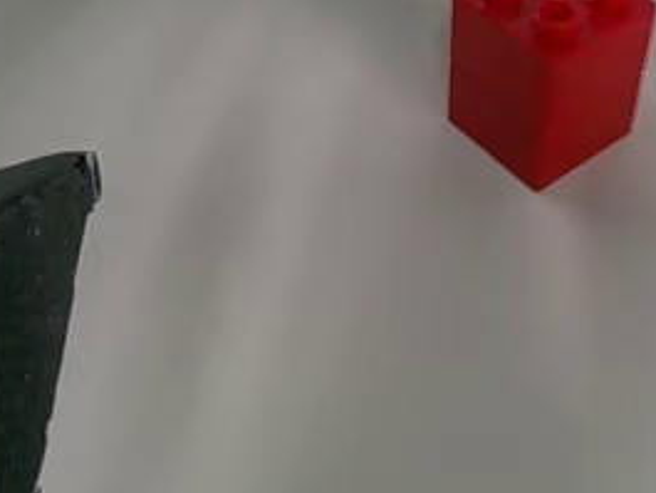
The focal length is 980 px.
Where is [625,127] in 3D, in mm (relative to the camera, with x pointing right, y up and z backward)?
(67, 27, -215)

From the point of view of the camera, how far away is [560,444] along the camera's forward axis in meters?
0.173

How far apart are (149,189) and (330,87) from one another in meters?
0.050

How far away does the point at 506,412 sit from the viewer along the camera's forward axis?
178 mm

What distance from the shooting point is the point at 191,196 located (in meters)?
0.215

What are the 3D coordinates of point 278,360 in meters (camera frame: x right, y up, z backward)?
(-0.009, -0.020, -0.188)

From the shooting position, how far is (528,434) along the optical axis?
6.89 inches

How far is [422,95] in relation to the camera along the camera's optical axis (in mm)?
231

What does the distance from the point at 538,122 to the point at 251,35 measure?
8.6 centimetres

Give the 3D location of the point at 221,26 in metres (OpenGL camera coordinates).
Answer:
(-0.027, 0.057, -0.251)

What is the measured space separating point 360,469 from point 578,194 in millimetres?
77

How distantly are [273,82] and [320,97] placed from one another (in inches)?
0.51

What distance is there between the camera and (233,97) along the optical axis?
0.766 ft

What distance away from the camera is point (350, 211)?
0.688 ft

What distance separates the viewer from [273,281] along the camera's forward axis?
0.656ft

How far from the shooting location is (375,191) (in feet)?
0.698

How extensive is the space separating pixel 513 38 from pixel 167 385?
93 mm

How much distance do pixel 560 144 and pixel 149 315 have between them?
90mm

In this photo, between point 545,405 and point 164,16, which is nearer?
point 545,405
